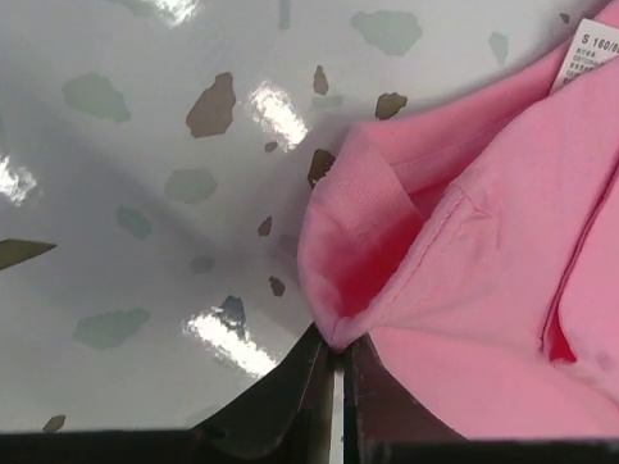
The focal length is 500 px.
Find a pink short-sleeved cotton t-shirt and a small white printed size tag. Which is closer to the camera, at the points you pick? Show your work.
Pink short-sleeved cotton t-shirt: at (590, 256), depth ≈ 21.1 cm
Small white printed size tag: at (592, 53), depth ≈ 18.2 cm
Depths: 18.2 < 21.1
Answer: small white printed size tag
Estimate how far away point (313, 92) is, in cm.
15.8
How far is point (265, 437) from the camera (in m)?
0.070
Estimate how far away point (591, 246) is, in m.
0.209
